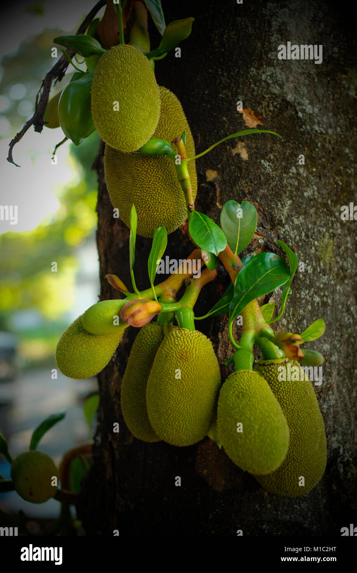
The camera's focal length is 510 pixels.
- How about the jackfruit at pixel (152, 175), does it exceed 100 mm across?
- Yes
- How much does the jackfruit at pixel (152, 175) measure along its longest side?
- 285 mm
- Check whether the pink-tinged bud measures more than 30 mm from side to side.
- Yes
- Where along the depth axis is the jackfruit at pixel (152, 175), counting from the camera?
- 1010 mm
- How distant is the jackfruit at pixel (152, 175) from the pink-tinged bud at pixel (139, 311)?
- 295 mm
- Length of the green leaf at pixel (132, 244)?
- 173 mm
- Actual length of the pink-tinged bud, please.
- 70 mm
